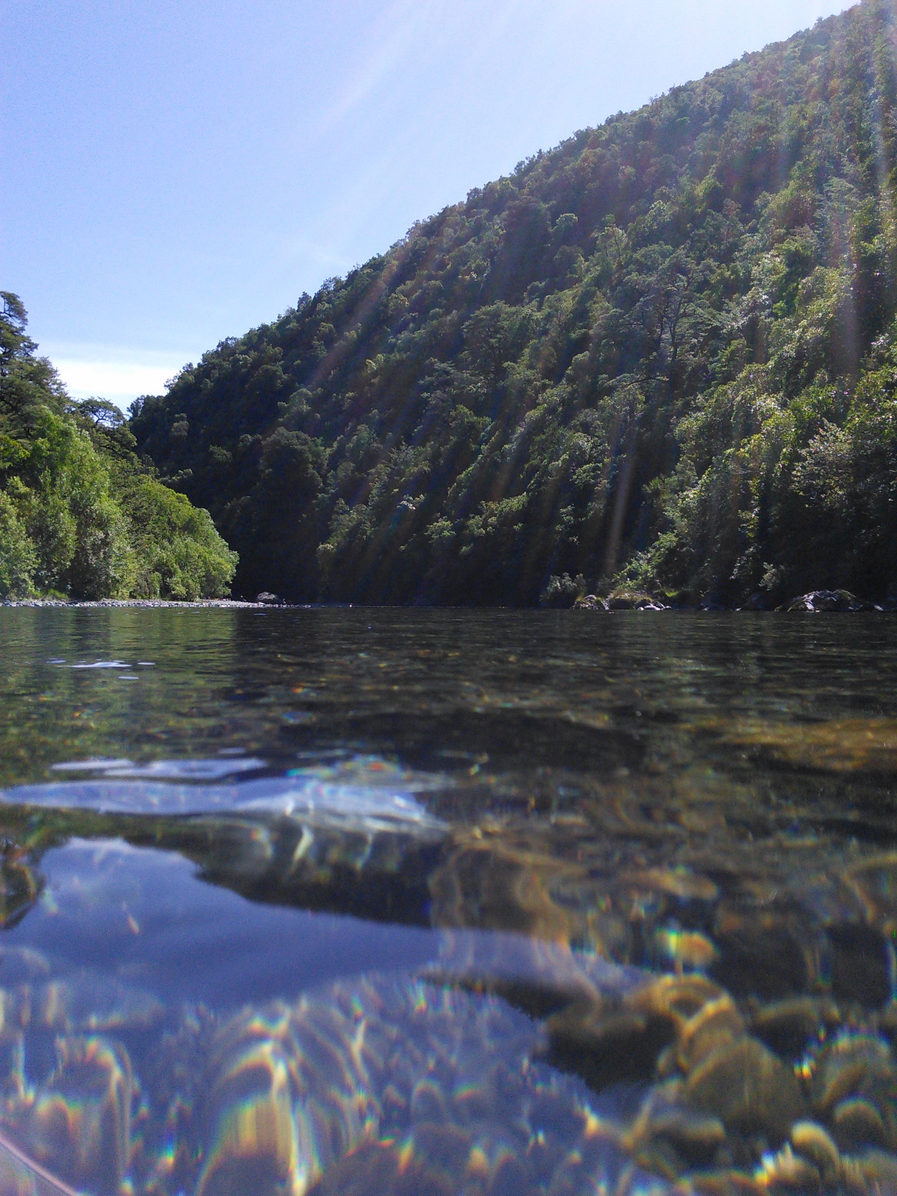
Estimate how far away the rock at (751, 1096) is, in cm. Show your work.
Endpoints: (696, 1064), (788, 1132)
Physical span: about 14.8 cm
Apparent span = sqrt((788 - 696)^2 + (1132 - 1064)^2) = 114 px
Focal length: about 770 px
Depth = focal length * physical span / apparent span = 770 * 14.8 / 114 = 100.0 cm
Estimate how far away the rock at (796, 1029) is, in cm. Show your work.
Endpoints: (752, 1021), (840, 1021)
Physical span: about 12.8 cm
Apparent span = 840 - 752 = 88 px
Depth = focal length * physical span / apparent span = 770 * 12.8 / 88 = 112.0 cm
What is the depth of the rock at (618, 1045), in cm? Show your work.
Endpoints: (548, 1038), (673, 1038)
Physical span: about 17.7 cm
Apparent span = 673 - 548 = 125 px
Depth = focal length * physical span / apparent span = 770 * 17.7 / 125 = 109.0 cm
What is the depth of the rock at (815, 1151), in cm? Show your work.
Endpoints: (793, 1125), (839, 1173)
Physical span: about 7.9 cm
Apparent span = sqrt((839 - 793)^2 + (1173 - 1125)^2) = 66 px
Depth = focal length * physical span / apparent span = 770 * 7.9 / 66 = 92.2 cm
